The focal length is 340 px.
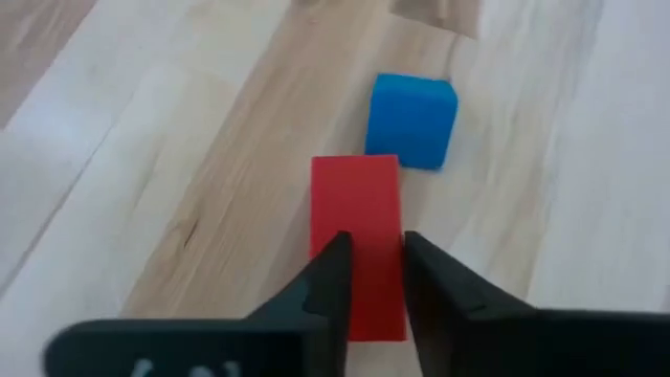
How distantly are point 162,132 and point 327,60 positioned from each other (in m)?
0.058

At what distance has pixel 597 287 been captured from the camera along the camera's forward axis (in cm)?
9.6

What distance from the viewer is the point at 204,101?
0.361 feet

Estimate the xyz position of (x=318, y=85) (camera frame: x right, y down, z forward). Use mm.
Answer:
(-7, -34, 110)

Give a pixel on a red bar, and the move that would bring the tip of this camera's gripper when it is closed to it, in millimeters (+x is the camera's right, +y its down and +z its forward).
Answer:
[356, 241], offset (-6, -5, -16)

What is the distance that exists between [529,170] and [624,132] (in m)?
0.032

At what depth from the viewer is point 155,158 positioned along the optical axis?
0.352ft

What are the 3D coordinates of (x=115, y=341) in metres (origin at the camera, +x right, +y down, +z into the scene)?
(-0.023, 0.015, 0.034)

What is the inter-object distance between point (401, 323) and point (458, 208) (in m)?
0.037

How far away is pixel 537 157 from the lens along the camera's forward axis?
0.339 ft

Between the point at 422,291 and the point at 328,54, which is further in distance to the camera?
the point at 328,54

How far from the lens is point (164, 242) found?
10.3 centimetres

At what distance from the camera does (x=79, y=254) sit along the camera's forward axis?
0.103 meters

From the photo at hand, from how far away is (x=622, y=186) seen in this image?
0.101m

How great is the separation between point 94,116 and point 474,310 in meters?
0.125

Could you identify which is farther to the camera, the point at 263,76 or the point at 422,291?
the point at 263,76

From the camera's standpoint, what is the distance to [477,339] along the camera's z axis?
5.9 centimetres
